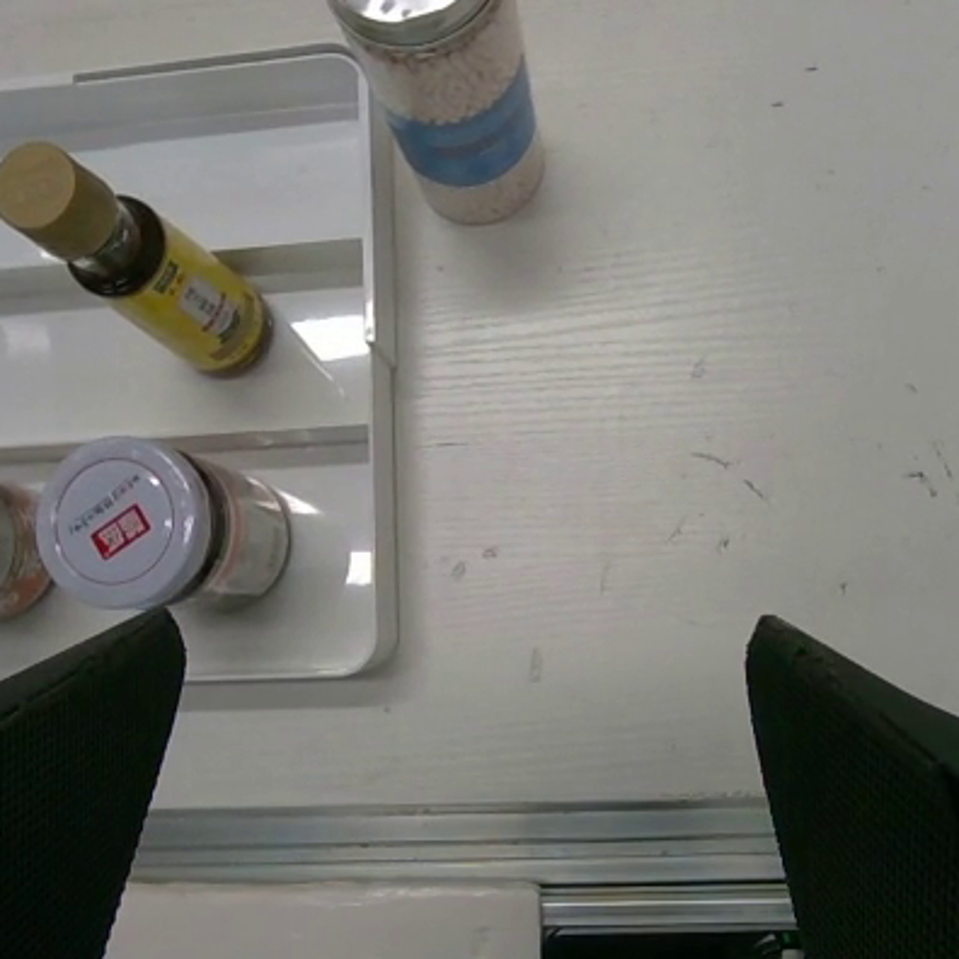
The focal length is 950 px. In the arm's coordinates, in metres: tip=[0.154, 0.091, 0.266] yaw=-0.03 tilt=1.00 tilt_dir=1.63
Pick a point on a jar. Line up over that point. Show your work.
Jar: at (422, 8)
Where the gripper would land: (572, 637)
Gap right in the picture ~ -0.035 m
Gap up in the picture ~ 0.188 m
Picture right, in the arm's axes = (cos(yaw), sin(yaw)) = (cos(-0.03), sin(-0.03)) = (1.000, -0.030)
Picture up, in the arm's axes = (-sin(yaw), cos(yaw)) = (0.030, 1.000)
Move = gap right * picture right + gap up * picture up = -0.035 * (1.000, -0.030) + 0.188 * (0.030, 1.000) = (-0.029, 0.189) m
New position = tip + move = (0.154, 0.091) + (-0.029, 0.189) = (0.125, 0.280) m
Distance to move = sqrt((-0.029)**2 + 0.189**2) = 0.191 m
Already lined up (within 0.02 m)? 0.191 >= 0.02, so no
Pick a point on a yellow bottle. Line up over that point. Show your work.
Yellow bottle: at (117, 245)
Where the gripper would land: (572, 637)
Gap right in the picture ~ -0.140 m
Gap up in the picture ~ 0.128 m
Picture right, in the arm's axes = (cos(yaw), sin(yaw)) = (cos(-0.03), sin(-0.03)) = (1.000, -0.030)
Picture up, in the arm's axes = (-sin(yaw), cos(yaw)) = (0.030, 1.000)
Move = gap right * picture right + gap up * picture up = -0.140 * (1.000, -0.030) + 0.128 * (0.030, 1.000) = (-0.136, 0.132) m
New position = tip + move = (0.154, 0.091) + (-0.136, 0.132) = (0.018, 0.223) m
Distance to move = sqrt((-0.136)**2 + 0.132**2) = 0.190 m
Already lined up (within 0.02 m)? 0.190 >= 0.02, so no
